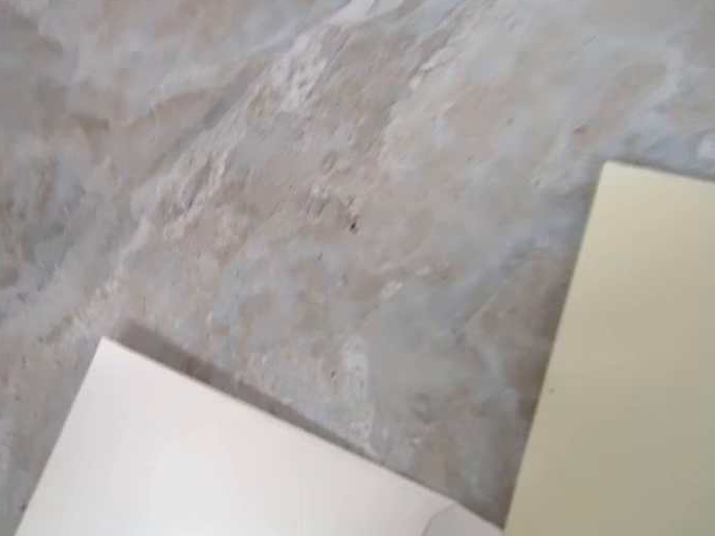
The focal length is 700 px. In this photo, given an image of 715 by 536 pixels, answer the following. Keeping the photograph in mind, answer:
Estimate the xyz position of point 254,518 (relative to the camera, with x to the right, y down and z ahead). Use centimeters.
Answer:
(-3.0, 6.6, 18.9)

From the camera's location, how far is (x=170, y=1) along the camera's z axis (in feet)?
0.825

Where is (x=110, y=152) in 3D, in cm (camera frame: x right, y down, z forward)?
(-8.7, -3.7, 23.6)

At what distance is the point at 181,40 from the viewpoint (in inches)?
9.65

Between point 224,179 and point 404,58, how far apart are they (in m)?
0.065

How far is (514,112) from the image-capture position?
0.215m

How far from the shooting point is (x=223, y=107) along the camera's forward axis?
0.766 ft

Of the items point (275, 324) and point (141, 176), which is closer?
point (275, 324)

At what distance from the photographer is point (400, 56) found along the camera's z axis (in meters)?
0.227

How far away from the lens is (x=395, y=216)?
0.211 m

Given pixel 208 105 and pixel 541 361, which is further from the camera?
pixel 208 105

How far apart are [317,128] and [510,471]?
0.361 feet

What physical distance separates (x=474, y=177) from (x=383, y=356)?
0.178 ft

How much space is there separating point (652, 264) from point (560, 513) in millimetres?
63

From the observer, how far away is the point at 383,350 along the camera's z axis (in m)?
0.199

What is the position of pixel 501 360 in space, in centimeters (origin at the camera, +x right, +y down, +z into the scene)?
(3.5, 2.4, 19.3)

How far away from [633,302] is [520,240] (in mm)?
31

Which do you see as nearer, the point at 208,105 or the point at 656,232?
the point at 656,232

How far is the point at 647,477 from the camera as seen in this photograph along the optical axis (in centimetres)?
17.8

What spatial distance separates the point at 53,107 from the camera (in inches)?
9.73

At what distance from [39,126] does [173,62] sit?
0.055 m
